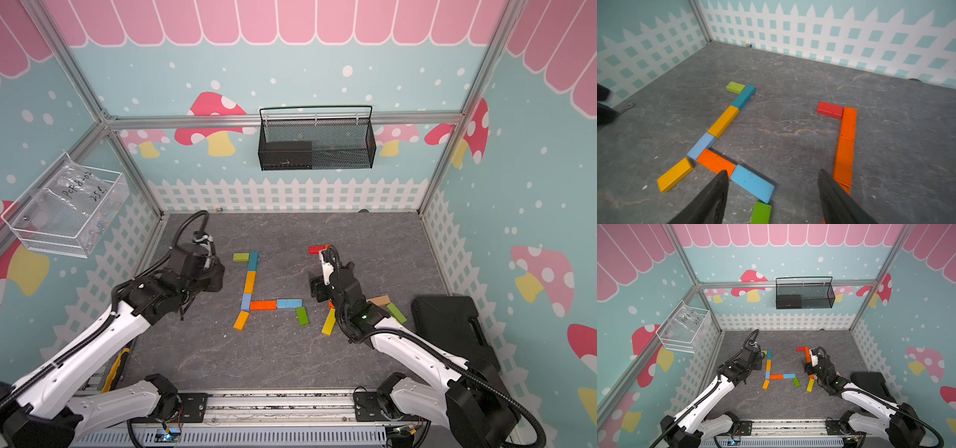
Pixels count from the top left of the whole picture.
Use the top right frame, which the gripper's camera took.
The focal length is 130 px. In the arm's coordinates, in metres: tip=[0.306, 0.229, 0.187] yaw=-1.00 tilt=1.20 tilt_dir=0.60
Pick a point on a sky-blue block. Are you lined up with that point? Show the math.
Sky-blue block: pixel (752, 183)
Spot straight below the gripper: (782, 209)
Offset right in the image ≈ -0.054 m
Offset up in the image ≈ 0.037 m
Image right, in the arm's axes = (cos(yaw), sin(yaw)) = (cos(-1.00), sin(-1.00)) = (0.540, -0.841)
Image up, in the arm's axes = (-sin(yaw), cos(yaw)) = (0.841, 0.540)
Move = offset right * image right + offset up * image up = -0.054 * (0.540, -0.841) + 0.037 * (0.841, 0.540) = (0.002, 0.065) m
Goal = tip + move = (0.306, 0.229) + (0.002, 0.065) = (0.308, 0.294) m
Distance to move = sqrt(0.002^2 + 0.065^2) = 0.065 m
Lined up (within 0.02 m)? 0.065 >= 0.02, so no
